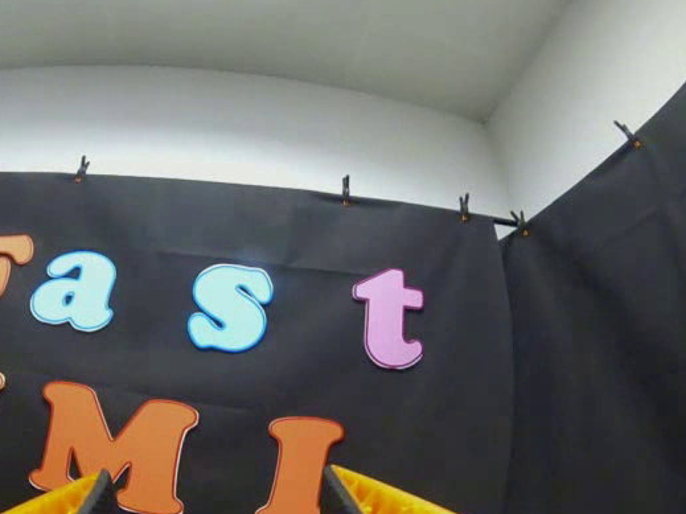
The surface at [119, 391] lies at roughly 25in from the camera.
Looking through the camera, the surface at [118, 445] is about 23in away.
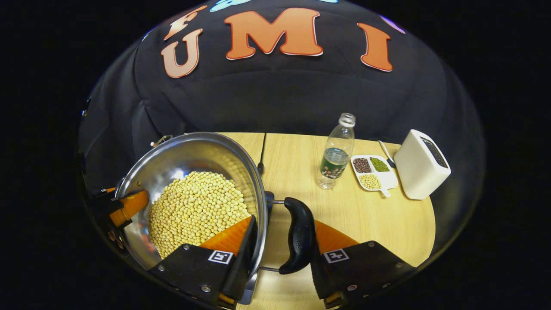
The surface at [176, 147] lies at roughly 8in from the camera.
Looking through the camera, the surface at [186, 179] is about 8in away.
